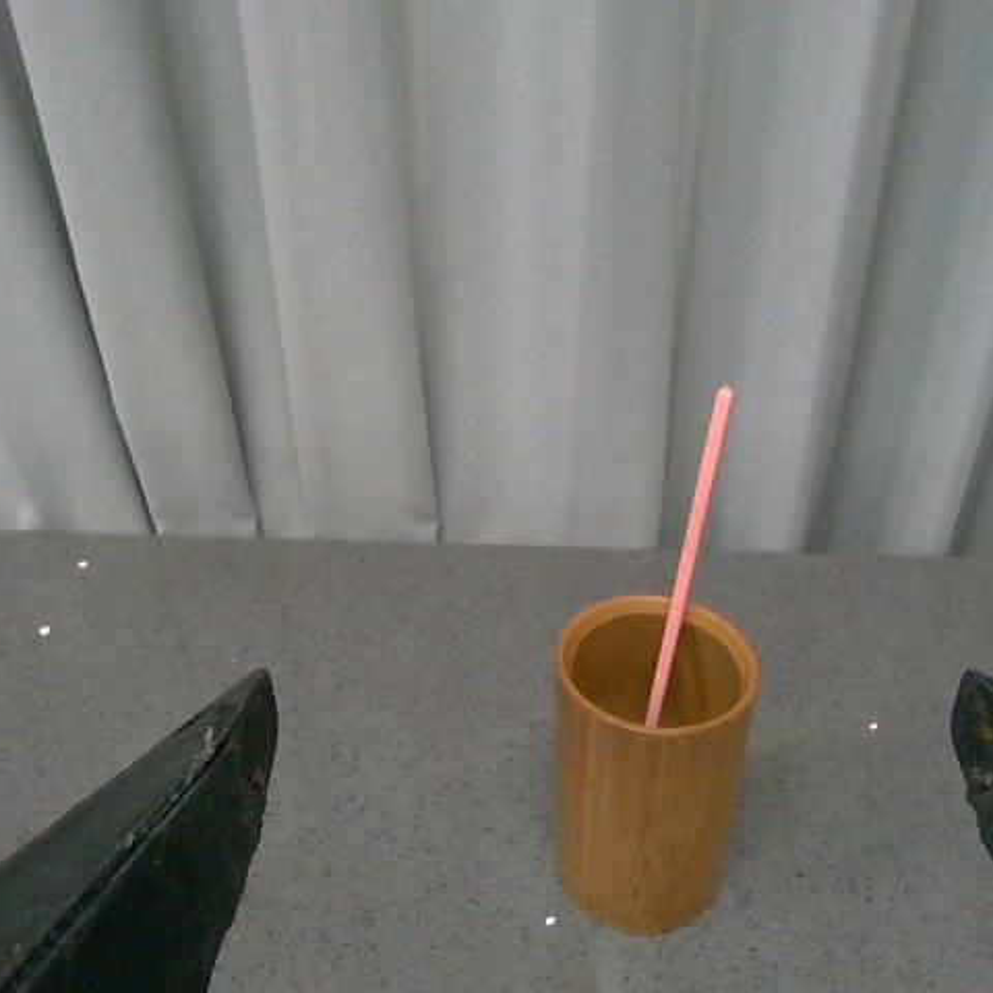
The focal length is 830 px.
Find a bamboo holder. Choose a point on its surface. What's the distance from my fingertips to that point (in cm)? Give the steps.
Where the fingertips would meet: at (595, 691), depth: about 10.0 cm
Bamboo holder: at (646, 795), depth: about 31.7 cm
Ahead = object depth - fingertip depth = 31.7 - 10.0 = 21.7 cm
Right of the fingertips: about 3.7 cm
Down from the fingertips: about 8.9 cm
Straight-line distance = sqrt(ahead^2 + right^2 + down^2) = sqrt(21.7^2 + 3.7^2 + 8.9^2) = 23.7 cm
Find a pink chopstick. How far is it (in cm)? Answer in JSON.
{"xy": [720, 418], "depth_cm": 34.8}
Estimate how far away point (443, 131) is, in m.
0.507
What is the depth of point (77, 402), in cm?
58.6
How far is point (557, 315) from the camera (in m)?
0.543
